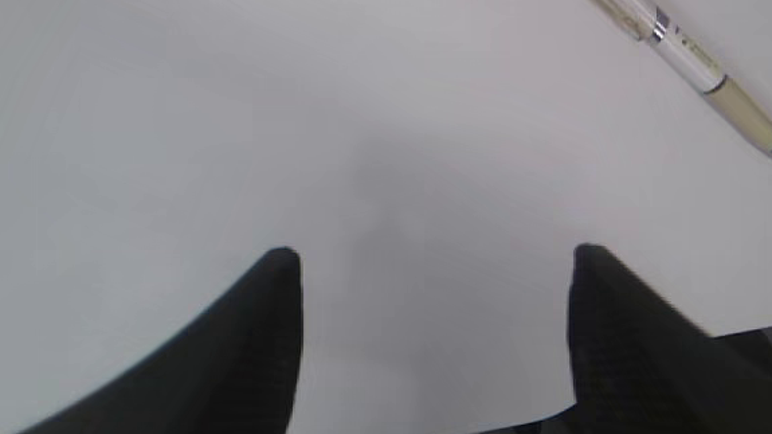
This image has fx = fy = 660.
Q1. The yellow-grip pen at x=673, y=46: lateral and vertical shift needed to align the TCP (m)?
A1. Move the gripper 0.098 m right and 0.003 m up.

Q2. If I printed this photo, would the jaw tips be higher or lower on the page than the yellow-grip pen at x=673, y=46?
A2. In the photo, the jaw tips appear lower than the yellow-grip pen at x=673, y=46.

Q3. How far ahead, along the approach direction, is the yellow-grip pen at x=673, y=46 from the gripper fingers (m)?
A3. Roughly 0.163 m ahead of the tips.

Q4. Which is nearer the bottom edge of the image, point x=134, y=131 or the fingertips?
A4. The fingertips are closer to the bottom edge than point x=134, y=131.

